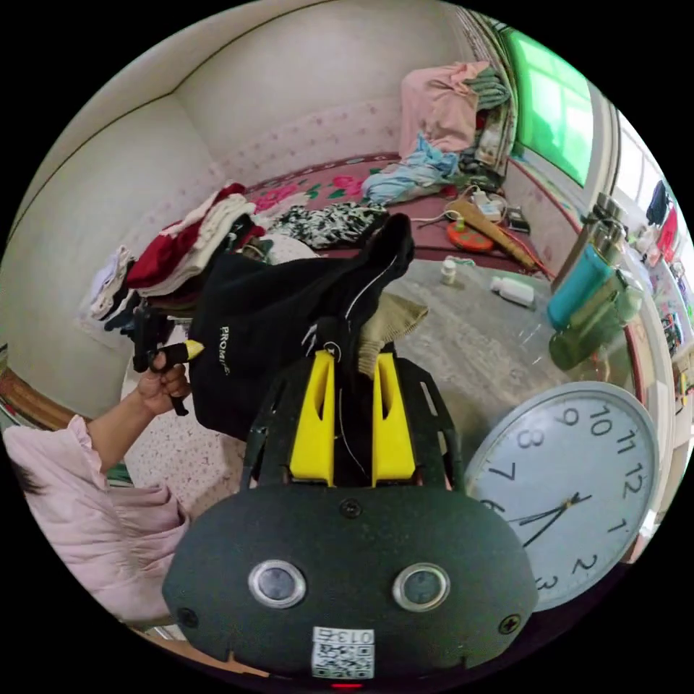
Q1. Which object, pixel column 262, row 189 or pixel column 186, row 472, has more distance to the camera?
A1. pixel column 262, row 189

Q2. Give an estimate of the distance between pixel column 474, row 214 and pixel column 460, row 336. I need it in cm. Just the number.
A2. 81

Q3. distance from camera to pixel column 504, row 401? I need it in cm. Just the number.
A3. 39

Q4. Ranking pixel column 474, row 214 and pixel column 415, row 209 by distance from the camera, which comes out farther?
A4. pixel column 415, row 209

Q5. Where along the depth axis is pixel column 232, row 459, counting from the camera? I need it in cm. Just the number.
A5. 49

